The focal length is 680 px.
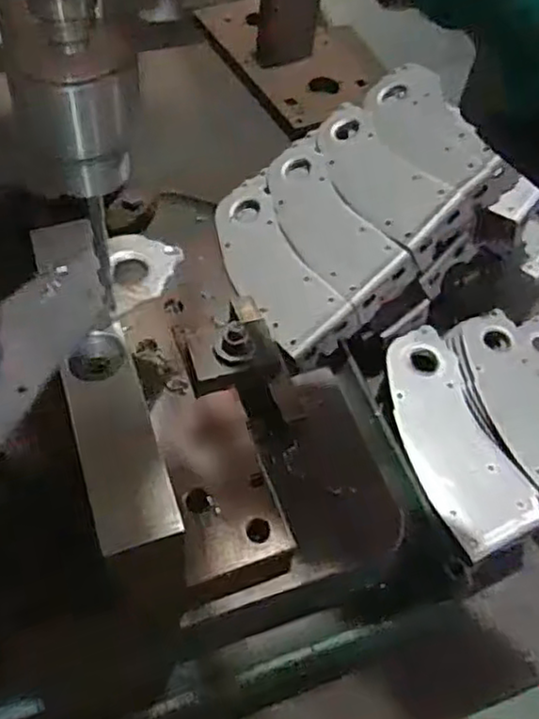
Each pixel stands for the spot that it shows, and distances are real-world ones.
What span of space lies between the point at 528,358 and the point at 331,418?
20.2 centimetres

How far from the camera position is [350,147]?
0.598 metres

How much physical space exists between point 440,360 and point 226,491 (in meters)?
0.226

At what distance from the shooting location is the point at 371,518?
0.486m

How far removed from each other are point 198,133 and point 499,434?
0.550 meters

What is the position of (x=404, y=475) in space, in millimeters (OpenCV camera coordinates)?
(98, 82, 519)

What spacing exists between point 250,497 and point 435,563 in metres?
0.133

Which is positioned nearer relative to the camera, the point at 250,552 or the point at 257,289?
the point at 250,552

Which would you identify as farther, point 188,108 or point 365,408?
point 188,108

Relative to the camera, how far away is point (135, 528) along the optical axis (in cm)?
33.5

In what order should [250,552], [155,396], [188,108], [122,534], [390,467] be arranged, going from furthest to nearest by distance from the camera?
1. [188,108]
2. [390,467]
3. [155,396]
4. [250,552]
5. [122,534]

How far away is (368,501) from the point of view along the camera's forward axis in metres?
0.489

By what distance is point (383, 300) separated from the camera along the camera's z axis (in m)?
0.552

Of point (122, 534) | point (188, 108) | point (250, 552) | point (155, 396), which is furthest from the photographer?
point (188, 108)

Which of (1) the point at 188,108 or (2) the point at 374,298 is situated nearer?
(2) the point at 374,298

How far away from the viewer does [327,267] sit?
54.9 centimetres

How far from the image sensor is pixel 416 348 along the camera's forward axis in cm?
57.5

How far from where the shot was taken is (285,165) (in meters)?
0.609

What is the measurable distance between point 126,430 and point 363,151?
1.169 ft

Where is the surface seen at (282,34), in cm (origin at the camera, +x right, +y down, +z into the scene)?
(1.7, -40.4, 80.5)

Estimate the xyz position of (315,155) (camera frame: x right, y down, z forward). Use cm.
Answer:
(4.2, -18.5, 60.4)

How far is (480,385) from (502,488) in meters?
0.095

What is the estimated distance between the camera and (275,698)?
1.510ft
